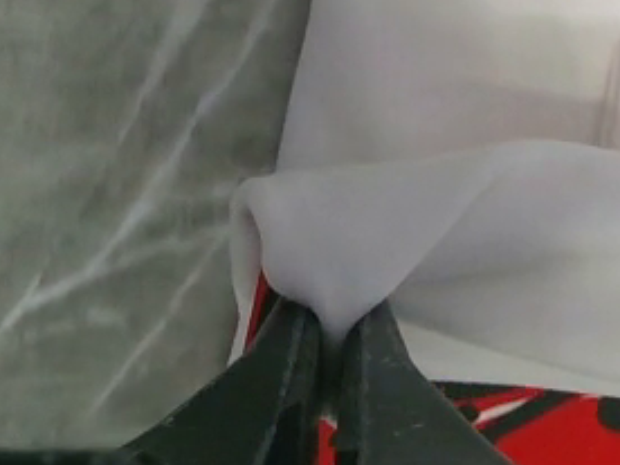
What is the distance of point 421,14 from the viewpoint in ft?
0.549

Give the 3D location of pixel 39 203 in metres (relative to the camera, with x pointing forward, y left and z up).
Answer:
(0.178, 0.053, 0.006)

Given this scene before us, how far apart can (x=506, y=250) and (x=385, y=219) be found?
0.078 ft

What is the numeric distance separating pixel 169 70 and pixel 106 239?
0.132 feet

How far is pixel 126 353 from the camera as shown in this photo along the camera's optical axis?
0.206 meters

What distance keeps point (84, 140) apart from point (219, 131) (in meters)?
0.026

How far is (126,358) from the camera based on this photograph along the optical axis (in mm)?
207

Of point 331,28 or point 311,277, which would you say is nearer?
point 311,277

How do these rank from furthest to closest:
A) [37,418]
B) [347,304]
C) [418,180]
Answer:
[37,418]
[418,180]
[347,304]

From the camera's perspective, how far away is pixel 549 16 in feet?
0.572

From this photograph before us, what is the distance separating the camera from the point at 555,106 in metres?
0.184

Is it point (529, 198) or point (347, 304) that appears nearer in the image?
point (347, 304)

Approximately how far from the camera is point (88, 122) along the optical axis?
0.170 m

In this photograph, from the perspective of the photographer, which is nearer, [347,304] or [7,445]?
[347,304]

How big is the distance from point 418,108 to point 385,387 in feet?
0.293

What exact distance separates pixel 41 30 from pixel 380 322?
3.23 inches

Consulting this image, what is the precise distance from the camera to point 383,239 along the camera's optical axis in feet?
0.472

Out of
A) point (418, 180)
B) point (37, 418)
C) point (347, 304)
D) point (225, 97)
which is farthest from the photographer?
point (37, 418)

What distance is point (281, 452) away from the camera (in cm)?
8.2

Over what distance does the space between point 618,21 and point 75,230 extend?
12.1 cm

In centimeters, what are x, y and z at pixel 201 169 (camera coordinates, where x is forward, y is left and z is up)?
(18.2, 2.2, 1.3)

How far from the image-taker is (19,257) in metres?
0.184

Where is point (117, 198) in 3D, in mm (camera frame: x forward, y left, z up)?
(182, 39, 7)
